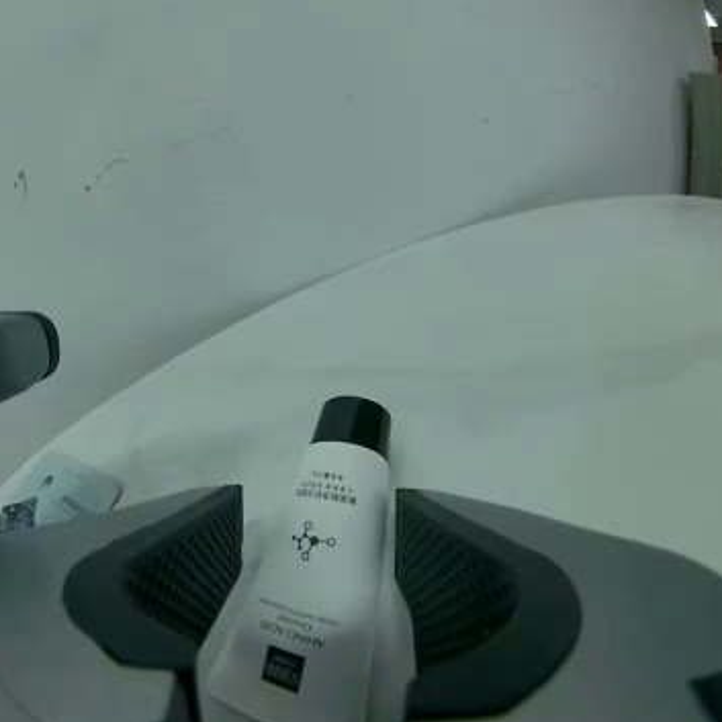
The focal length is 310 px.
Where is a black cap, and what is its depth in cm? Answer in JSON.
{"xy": [350, 420], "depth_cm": 11.0}
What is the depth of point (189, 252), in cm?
28.0
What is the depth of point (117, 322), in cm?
28.0
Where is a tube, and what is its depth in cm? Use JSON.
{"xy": [322, 608], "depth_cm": 7.3}
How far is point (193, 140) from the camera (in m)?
0.24
